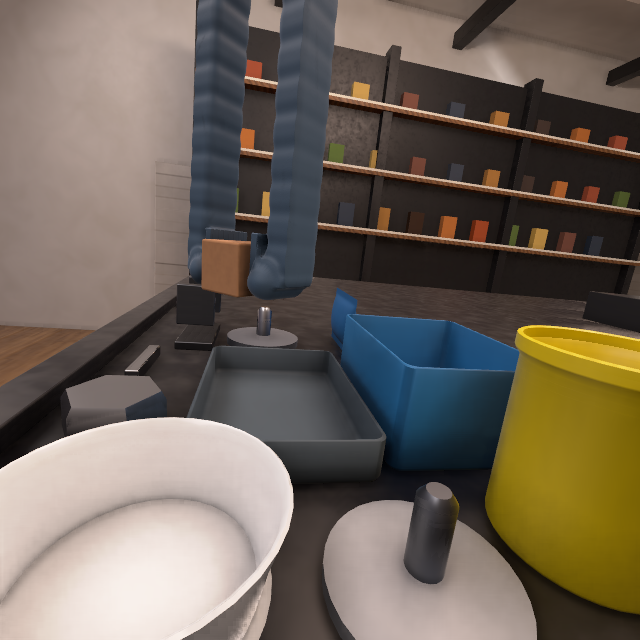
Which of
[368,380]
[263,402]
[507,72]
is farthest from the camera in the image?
[507,72]

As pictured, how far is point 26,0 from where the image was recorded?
2.737m

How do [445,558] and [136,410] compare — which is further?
[136,410]

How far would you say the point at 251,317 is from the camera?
720mm

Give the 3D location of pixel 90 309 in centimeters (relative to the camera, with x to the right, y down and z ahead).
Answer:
(-218.2, -10.0, 332.9)

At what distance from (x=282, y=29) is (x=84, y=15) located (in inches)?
155.09

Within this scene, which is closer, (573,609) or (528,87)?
(573,609)

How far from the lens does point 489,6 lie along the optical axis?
282.9 centimetres

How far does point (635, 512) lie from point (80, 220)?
389.1cm

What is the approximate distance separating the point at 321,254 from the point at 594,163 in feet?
9.061

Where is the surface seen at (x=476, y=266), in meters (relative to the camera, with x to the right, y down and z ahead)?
(1.499, -0.512, 3.353)

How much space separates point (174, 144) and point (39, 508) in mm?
3601

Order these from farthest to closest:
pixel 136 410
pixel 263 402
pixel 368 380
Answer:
pixel 263 402 > pixel 368 380 > pixel 136 410

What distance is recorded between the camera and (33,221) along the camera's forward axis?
3083mm

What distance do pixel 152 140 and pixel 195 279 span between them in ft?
11.526

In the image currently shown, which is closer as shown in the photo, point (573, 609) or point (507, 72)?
point (573, 609)

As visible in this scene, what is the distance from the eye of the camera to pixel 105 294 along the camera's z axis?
10.898ft

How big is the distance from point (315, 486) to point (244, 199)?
9.509ft

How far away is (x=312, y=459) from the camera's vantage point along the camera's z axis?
235mm

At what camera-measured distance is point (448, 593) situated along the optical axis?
0.161 meters

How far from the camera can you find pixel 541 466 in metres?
0.186

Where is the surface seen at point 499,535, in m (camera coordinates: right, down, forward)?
(0.108, 0.130, 0.211)

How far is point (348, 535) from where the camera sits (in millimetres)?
188
